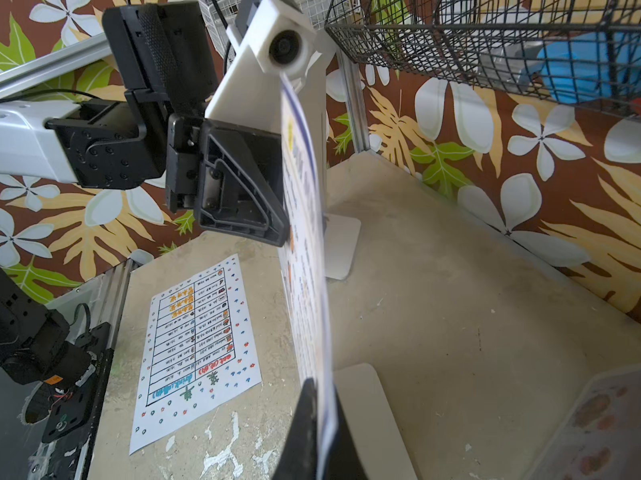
Q1. Say the depth of the spot at pixel (72,119). [centimetres] Leave out the unit.
A1. 22.5

Q2. Give me the direct distance from the spot at pixel (632,124) to the spot at pixel (461,243). [centimetres] Leave out the unit.
A2. 23.8

Q3. Estimate how far from the lens the spot at pixel (177,347) is. [centimetres] Leave out the unit.
A3. 48.7

Q4. closest to cam between the spot at pixel (69,365) and the spot at pixel (632,124)?
A4. spot at pixel (632,124)

Q5. camera distance: the spot at pixel (412,88) less than the spot at pixel (29,323)? Answer yes or no.
A5. No

Q6. Quick check: how far is the spot at pixel (412,88) from the spot at pixel (72,119)? [centimetres] Leave out the unit.
A6. 53.3

Q7. What's the camera depth reading for the spot at pixel (461,243)? [centimetres] Leave out the unit.
A7. 47.0

Q8. What's the as-the-crow-flies distance from the spot at pixel (29,323) to the spot at pixel (69,365)? [centimetres] Leave out the unit.
A8. 10.0

